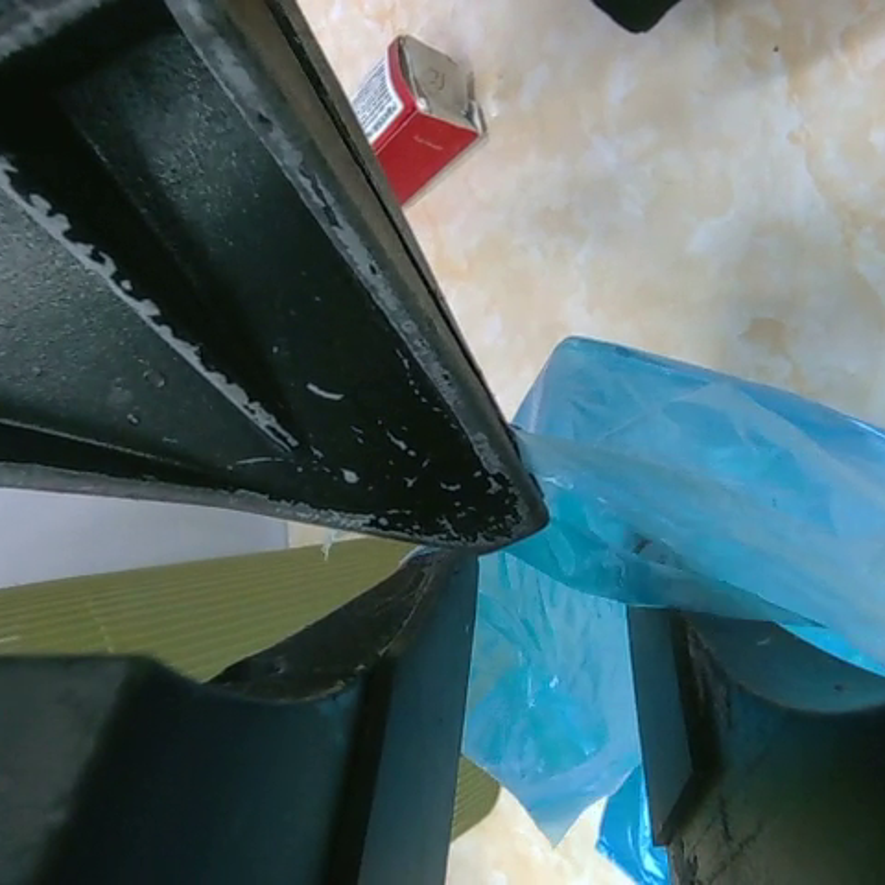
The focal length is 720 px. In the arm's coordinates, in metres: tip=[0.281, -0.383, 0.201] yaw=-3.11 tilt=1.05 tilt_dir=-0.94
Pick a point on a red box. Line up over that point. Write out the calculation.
Red box: pixel (417, 111)
Where the gripper would land: (880, 467)
Gap right in the picture ≈ -0.212 m
Gap up in the picture ≈ 0.174 m
Picture right, in the arm's axes = (cos(yaw), sin(yaw)) = (cos(-3.11), sin(-3.11)) = (-1.000, -0.032)
Picture up, in the arm's axes = (-sin(yaw), cos(yaw)) = (0.032, -1.000)
Move = gap right · picture right + gap up · picture up = -0.212 · (-1.000, -0.032) + 0.174 · (0.032, -1.000) = (0.218, -0.167) m
Goal = tip + move = (0.281, -0.383) + (0.218, -0.167) = (0.499, -0.550) m
Length of the move = √(0.218² + (-0.167)²) = 0.275 m
Lined up before the move (within 0.02 m)? 0.275 ≥ 0.02, so no
